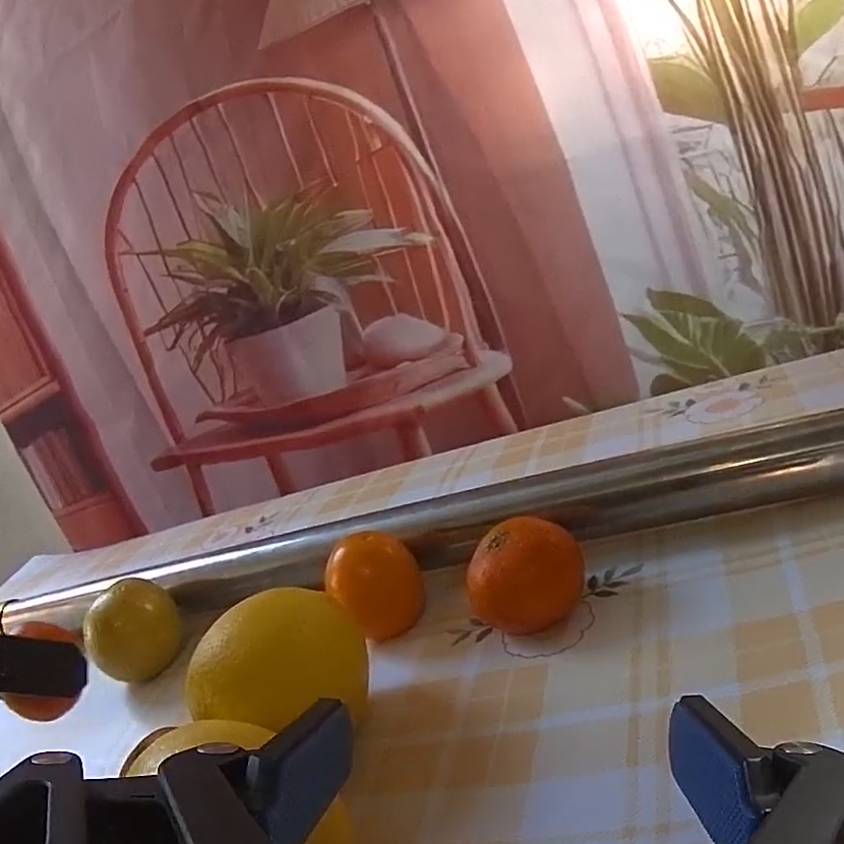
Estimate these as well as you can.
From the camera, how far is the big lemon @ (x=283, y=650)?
The big lemon @ (x=283, y=650) sits about 21.6 cm away.
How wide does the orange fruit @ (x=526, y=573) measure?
Probably around 3.8 cm.
